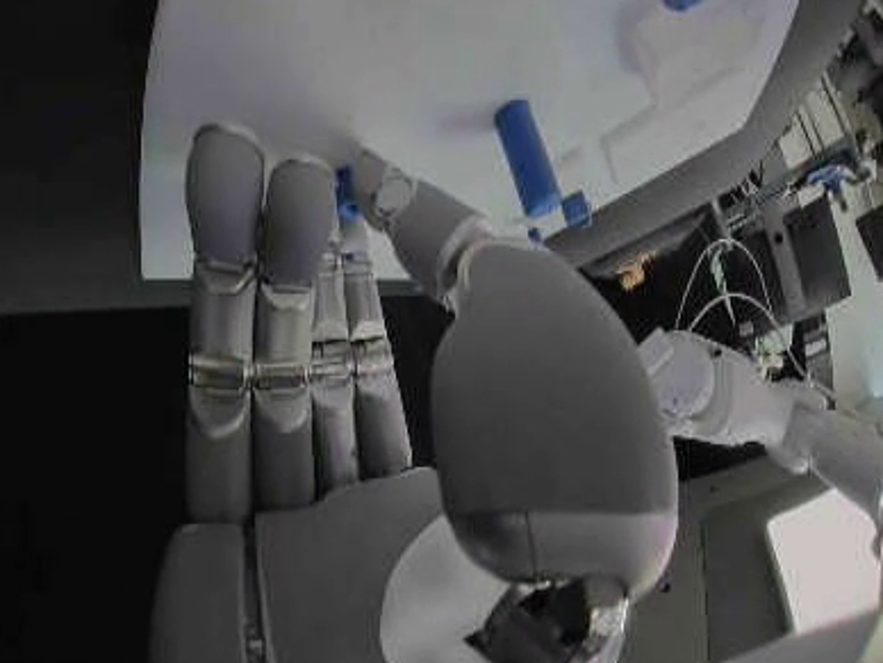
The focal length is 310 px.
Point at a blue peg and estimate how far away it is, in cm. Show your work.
Position in the image: (531, 158)
Edge pixels: (507, 101), (547, 215)
Size in the image = √((547 − 507)² + (215 − 101)²) = 121 px
True size ≈ 4.4 cm
Distance from the camera = focal length × true size ÷ size in the image = 310 × 4.4 ÷ 121 = 11.3 cm
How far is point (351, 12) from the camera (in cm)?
7.6
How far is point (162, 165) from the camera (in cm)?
9.5
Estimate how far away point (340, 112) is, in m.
0.112
